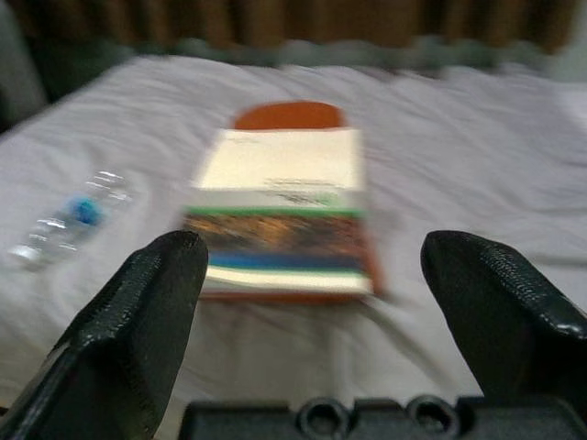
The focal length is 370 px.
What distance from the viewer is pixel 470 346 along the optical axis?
0.270ft

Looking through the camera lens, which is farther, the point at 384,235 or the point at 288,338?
the point at 384,235

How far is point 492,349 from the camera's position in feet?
0.240

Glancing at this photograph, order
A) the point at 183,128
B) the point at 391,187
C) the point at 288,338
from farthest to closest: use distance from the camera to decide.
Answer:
the point at 183,128 → the point at 391,187 → the point at 288,338

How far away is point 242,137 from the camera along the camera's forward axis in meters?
0.528

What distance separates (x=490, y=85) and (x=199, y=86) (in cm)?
76.1

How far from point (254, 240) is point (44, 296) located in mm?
296

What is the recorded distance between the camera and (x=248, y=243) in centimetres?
37.0

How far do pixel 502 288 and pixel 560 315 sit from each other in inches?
0.40

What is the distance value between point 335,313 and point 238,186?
181mm

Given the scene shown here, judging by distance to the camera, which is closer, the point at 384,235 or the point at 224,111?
the point at 384,235

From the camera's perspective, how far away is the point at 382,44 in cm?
95.9

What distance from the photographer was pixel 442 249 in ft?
0.304

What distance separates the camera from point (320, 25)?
40.27 inches

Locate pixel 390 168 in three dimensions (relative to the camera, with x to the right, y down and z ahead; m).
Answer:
(0.174, -0.089, 0.674)

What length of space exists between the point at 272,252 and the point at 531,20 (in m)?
1.009

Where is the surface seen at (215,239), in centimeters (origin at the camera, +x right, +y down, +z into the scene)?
(-8.0, 2.2, 37.8)

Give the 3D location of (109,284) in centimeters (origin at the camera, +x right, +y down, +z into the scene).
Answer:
(-3.4, 1.2, 6.9)

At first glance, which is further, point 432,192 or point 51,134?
point 51,134

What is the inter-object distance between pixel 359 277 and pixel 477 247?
10.08 inches

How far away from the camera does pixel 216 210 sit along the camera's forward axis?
410mm

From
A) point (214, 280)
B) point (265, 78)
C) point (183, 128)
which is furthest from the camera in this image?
point (265, 78)

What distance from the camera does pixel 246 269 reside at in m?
0.347
